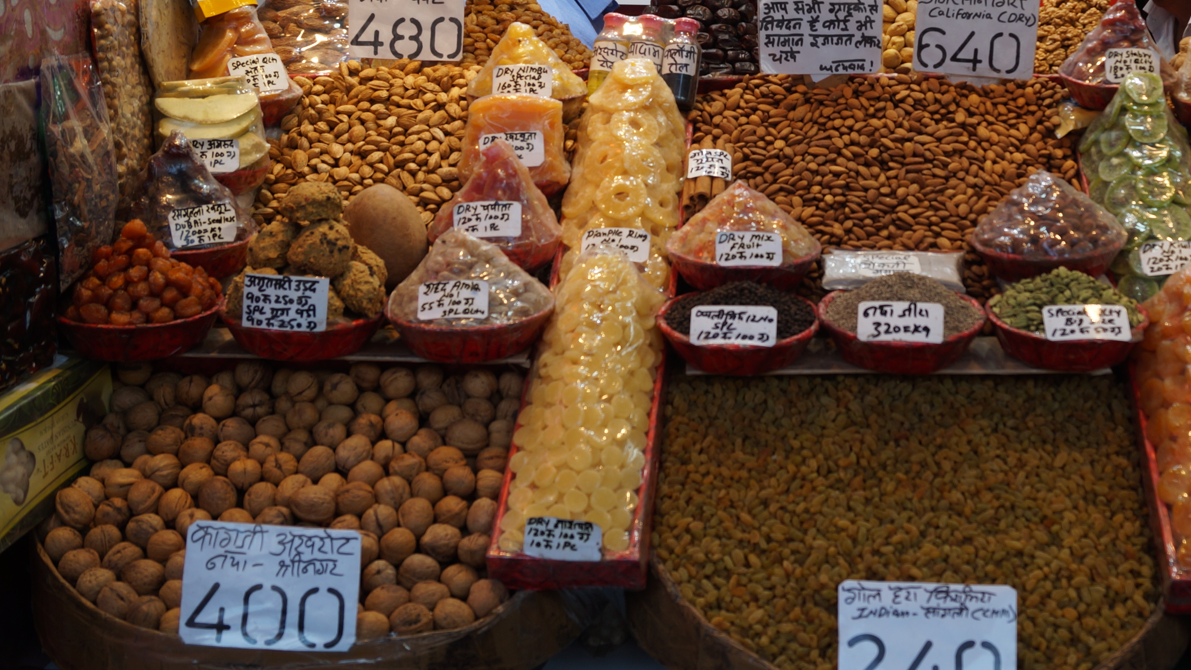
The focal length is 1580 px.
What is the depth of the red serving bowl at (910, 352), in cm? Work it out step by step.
Edges: (815, 312), (980, 332)
Physical size: about 18.0 cm
Size in the image = sqrt((980 - 815)^2 + (332 - 312)^2) = 166 px
Distance = focal length * physical size / size in the image = 1580 * 18.0 / 166 = 171.3 cm
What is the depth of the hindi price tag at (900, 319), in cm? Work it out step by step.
Edges: (856, 320), (944, 323)
Physical size: about 8.9 cm
Size in the image = sqrt((944 - 856)^2 + (323 - 320)^2) = 88 px
Distance = focal length * physical size / size in the image = 1580 * 8.9 / 88 = 159.8 cm
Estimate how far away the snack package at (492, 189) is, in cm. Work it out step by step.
Edges: (503, 141), (431, 242)
Physical size: about 14.4 cm
Size in the image = sqrt((503 - 431)^2 + (242 - 141)^2) = 124 px
Distance = focal length * physical size / size in the image = 1580 * 14.4 / 124 = 183.5 cm
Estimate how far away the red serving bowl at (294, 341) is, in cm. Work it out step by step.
Edges: (222, 318), (386, 318)
Physical size: about 17.4 cm
Size in the image = 386 - 222 = 164 px
Distance = focal length * physical size / size in the image = 1580 * 17.4 / 164 = 167.6 cm
